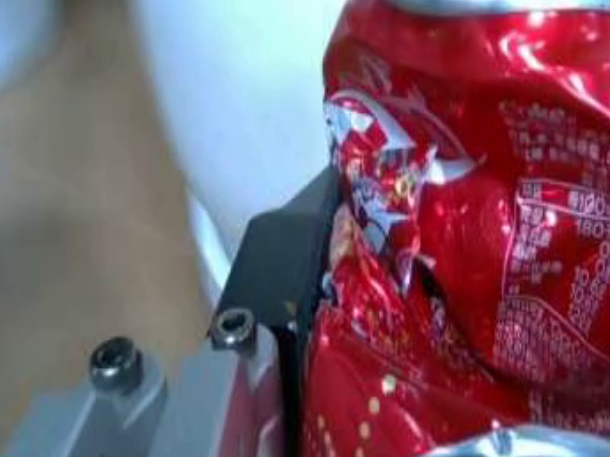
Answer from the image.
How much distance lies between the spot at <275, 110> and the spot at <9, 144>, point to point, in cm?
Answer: 59.7 cm
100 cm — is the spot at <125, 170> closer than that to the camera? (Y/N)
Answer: Y
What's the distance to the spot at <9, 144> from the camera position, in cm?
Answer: 79.2 cm
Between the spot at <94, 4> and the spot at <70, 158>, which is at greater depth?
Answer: the spot at <94, 4>
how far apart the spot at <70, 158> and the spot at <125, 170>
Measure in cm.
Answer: 7.4 cm
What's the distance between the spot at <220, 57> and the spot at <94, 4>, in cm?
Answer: 75.7 cm
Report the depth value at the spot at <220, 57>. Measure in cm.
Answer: 32.2 cm
